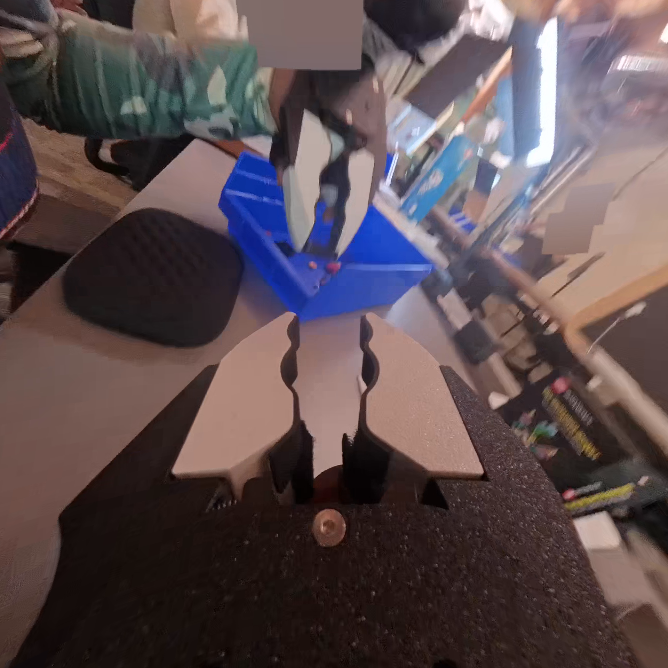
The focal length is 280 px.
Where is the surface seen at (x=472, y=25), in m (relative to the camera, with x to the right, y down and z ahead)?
(1.742, -3.865, 3.512)

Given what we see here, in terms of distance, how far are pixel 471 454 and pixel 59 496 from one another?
0.661ft

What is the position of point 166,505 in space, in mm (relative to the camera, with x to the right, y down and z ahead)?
(-34, 34, 56)

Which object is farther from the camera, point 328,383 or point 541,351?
point 541,351

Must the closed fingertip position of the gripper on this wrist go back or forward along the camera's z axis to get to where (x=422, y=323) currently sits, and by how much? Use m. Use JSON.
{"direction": "forward", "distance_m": 0.421}

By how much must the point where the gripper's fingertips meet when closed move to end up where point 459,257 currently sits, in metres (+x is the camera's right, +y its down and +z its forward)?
(0.448, -0.263, 0.849)

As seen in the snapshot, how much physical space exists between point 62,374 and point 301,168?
0.213 metres

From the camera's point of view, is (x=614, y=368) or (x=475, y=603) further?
(x=614, y=368)

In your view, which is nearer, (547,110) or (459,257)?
(547,110)

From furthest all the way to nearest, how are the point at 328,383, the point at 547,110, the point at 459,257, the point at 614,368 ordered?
the point at 459,257, the point at 547,110, the point at 614,368, the point at 328,383

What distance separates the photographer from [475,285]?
242.2 centimetres

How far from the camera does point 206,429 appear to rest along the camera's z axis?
0.236 ft

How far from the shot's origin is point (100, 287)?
219 mm

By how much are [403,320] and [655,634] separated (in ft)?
1.424

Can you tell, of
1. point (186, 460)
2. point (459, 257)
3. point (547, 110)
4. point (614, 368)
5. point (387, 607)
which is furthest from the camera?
point (459, 257)

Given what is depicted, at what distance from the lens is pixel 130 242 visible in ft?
0.870

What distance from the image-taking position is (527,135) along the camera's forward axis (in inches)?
28.03

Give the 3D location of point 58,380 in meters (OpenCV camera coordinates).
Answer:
(-0.175, 0.030, 0.179)

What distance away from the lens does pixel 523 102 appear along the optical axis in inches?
27.00

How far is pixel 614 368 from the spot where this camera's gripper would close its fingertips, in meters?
0.468

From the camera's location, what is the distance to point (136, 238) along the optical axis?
0.894ft

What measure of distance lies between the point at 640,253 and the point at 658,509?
402.7 centimetres

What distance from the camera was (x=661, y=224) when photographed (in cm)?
355.4

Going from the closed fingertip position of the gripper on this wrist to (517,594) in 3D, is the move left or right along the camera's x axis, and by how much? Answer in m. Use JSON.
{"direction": "right", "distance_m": 0.030}

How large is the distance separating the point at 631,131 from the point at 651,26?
1466 mm

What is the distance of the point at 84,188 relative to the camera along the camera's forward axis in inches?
51.92

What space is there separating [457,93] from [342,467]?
4.374ft
